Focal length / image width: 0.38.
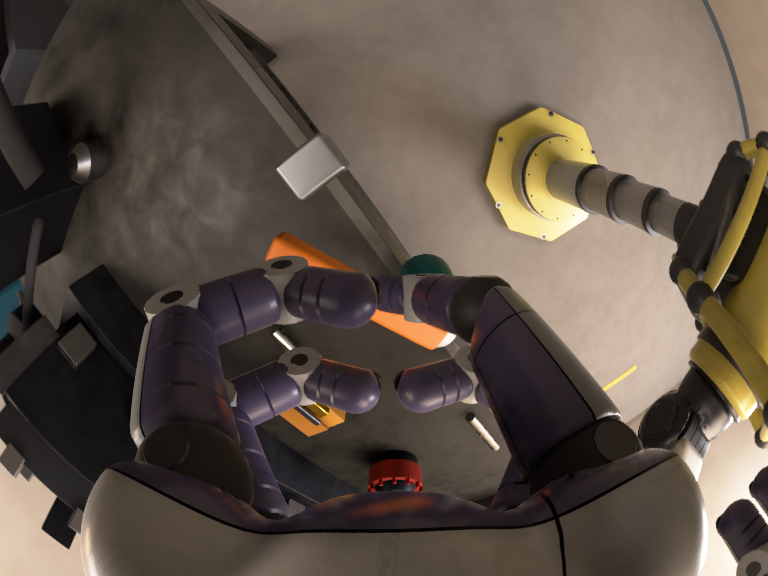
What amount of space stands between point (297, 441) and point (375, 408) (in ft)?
0.735

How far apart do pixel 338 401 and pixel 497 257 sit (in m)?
1.280

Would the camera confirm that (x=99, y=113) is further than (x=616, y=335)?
No

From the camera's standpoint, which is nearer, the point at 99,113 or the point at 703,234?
the point at 99,113

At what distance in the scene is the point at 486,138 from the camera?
1.049 m

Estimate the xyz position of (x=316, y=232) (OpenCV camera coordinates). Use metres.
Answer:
(-0.087, -0.072, 0.371)

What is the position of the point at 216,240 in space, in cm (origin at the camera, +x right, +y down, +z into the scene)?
(-24.1, -6.8, 37.4)

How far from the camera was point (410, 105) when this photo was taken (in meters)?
0.998

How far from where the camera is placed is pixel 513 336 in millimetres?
81

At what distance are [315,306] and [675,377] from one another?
3476 millimetres

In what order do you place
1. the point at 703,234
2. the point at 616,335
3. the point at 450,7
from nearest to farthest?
1. the point at 703,234
2. the point at 450,7
3. the point at 616,335

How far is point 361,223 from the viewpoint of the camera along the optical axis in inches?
14.41

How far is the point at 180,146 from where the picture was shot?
30.9 centimetres

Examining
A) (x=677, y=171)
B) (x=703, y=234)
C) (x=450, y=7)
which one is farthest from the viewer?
(x=677, y=171)

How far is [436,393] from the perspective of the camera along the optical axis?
0.481ft

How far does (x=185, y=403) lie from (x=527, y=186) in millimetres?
1175

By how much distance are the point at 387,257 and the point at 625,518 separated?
372 mm

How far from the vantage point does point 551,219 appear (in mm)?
1038

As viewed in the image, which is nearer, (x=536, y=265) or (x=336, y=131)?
(x=336, y=131)

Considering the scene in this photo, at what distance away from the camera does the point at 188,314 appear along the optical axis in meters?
0.094

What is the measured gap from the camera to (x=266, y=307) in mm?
122

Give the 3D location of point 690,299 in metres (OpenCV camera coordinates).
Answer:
(0.473, 0.018, 0.278)

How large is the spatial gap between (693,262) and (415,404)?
542 mm
